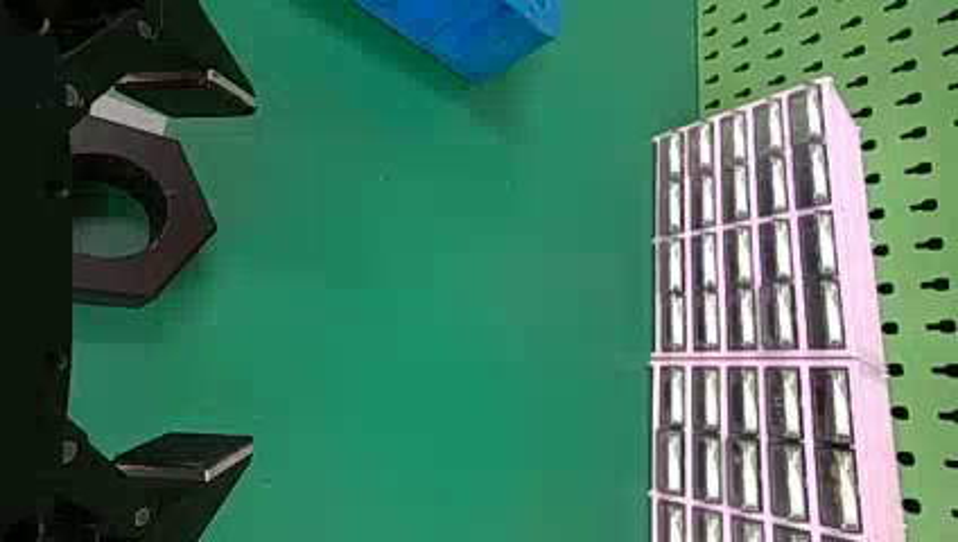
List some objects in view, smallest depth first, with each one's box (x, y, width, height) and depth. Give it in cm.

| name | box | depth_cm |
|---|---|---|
| black hexagonal nut | [70, 117, 147, 190] | 24.4 |
| pink drawer organizer | [651, 79, 255, 463] | 52.2 |
| green pegboard | [698, 0, 260, 540] | 64.9 |

